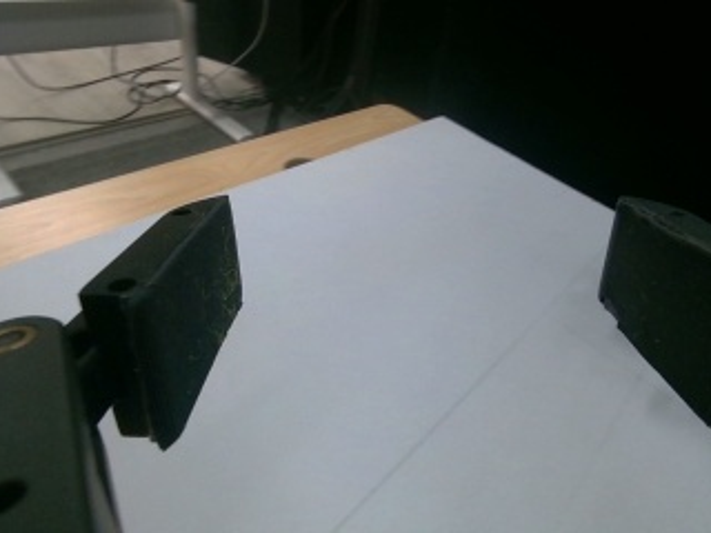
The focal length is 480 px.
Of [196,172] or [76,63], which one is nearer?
[196,172]

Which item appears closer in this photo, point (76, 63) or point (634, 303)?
point (634, 303)

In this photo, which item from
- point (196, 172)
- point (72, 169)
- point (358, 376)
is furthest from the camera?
point (72, 169)

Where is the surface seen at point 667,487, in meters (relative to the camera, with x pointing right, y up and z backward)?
(0.212, -0.151, -0.310)

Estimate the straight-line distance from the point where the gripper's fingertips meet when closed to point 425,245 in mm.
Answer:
367

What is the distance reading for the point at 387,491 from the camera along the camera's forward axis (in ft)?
0.927

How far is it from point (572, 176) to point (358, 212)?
105.5 centimetres

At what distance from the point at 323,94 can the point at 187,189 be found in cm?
155.7

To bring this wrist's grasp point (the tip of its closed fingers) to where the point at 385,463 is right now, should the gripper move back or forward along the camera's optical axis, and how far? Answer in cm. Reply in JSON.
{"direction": "forward", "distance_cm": 18.9}

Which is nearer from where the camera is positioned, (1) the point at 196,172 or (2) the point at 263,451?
(2) the point at 263,451

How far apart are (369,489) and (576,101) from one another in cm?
127.0

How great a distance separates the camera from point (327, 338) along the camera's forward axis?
36.3 centimetres

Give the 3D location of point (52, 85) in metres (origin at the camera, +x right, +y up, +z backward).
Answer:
(-1.216, 0.730, -2.021)

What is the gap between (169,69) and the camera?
230.9 centimetres

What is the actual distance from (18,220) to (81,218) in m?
0.047

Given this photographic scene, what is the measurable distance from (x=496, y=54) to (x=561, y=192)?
949mm

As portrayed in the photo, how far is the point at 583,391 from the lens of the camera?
362 mm

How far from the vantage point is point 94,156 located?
5.605 feet

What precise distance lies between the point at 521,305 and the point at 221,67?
2.346 m

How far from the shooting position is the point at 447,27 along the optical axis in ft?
4.804

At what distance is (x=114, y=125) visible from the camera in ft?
6.144

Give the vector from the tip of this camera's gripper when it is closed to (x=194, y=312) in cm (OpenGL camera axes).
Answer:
(-4.1, -1.3, 2.0)

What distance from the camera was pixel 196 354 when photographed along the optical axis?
3.44 inches

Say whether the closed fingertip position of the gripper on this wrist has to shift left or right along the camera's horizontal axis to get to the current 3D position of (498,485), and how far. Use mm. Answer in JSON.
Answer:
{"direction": "right", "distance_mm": 77}

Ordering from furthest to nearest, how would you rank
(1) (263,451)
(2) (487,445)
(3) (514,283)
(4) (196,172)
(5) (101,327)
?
(4) (196,172)
(3) (514,283)
(2) (487,445)
(1) (263,451)
(5) (101,327)

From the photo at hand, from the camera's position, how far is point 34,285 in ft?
1.186

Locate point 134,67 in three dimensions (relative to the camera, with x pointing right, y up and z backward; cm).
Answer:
(-100.2, 90.7, -226.1)
